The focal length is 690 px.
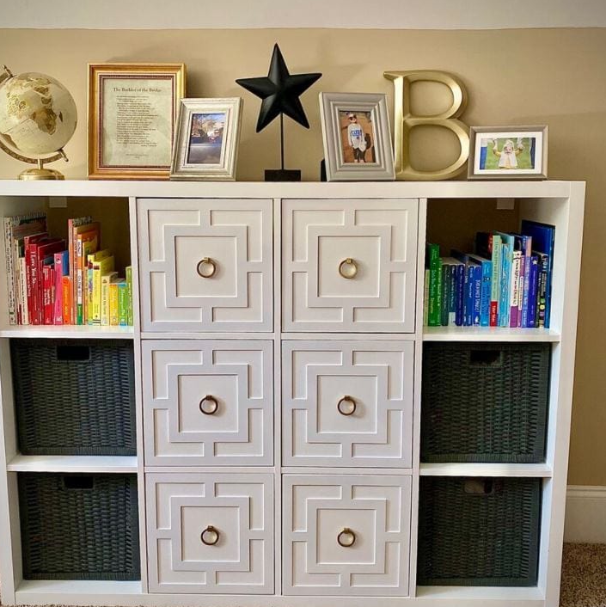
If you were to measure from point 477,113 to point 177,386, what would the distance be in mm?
1204

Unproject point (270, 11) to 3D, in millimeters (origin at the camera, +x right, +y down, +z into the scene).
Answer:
(-97, -866, 2049)

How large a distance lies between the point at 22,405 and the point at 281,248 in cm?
83

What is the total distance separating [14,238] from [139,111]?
1.75ft

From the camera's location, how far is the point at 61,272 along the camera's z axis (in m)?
1.86

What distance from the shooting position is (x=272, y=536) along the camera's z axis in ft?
6.12

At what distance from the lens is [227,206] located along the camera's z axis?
172cm

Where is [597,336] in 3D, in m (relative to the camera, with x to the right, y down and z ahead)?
(0.93, 0.10, 2.21)

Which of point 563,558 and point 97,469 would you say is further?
point 563,558

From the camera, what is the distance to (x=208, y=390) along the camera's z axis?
5.91ft

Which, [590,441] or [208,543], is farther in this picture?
[590,441]

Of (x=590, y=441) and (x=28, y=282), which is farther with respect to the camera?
(x=590, y=441)

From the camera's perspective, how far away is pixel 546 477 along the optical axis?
187cm

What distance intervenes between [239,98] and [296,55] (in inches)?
12.6

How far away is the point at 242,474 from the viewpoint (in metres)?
1.84

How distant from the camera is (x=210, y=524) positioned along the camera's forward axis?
1.86m

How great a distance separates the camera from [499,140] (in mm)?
1884

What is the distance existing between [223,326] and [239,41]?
892mm

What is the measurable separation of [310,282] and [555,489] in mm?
854

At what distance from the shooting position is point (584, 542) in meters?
2.29

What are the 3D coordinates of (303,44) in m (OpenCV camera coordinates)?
(0.00, -0.77, 2.07)
